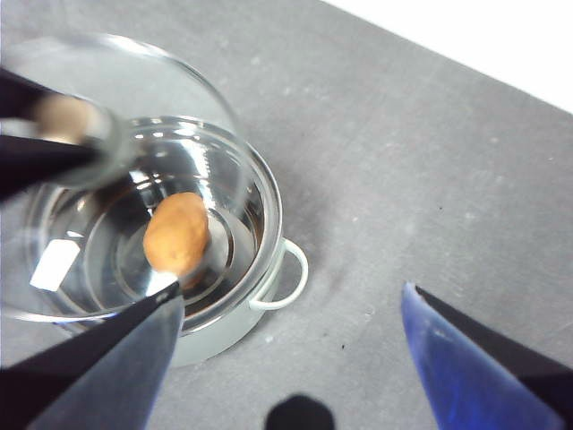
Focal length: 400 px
[request] Is the gripper's right side, from the camera's view, the side facing the orange-brown potato?
[reply] no
[request] Gust hitting the orange-brown potato on its centre-facing side: would it move right or left in the photo?
[reply] left
